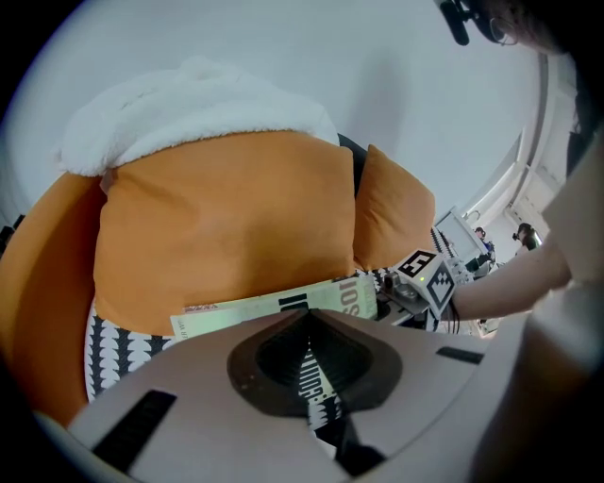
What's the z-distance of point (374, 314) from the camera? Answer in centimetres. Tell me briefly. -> The distance from the camera to point (374, 314) is 21.9 cm.
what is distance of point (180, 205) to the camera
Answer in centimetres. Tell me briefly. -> The distance from the camera to point (180, 205) is 14.5 cm.
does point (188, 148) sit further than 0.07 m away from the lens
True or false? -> True
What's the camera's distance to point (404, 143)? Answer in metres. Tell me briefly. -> Point (404, 143) appears at a camera distance of 0.435 m.
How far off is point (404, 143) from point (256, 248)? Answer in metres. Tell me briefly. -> A string stretched from point (256, 248) to point (404, 143) would measure 0.664 m.
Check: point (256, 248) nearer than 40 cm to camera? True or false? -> True
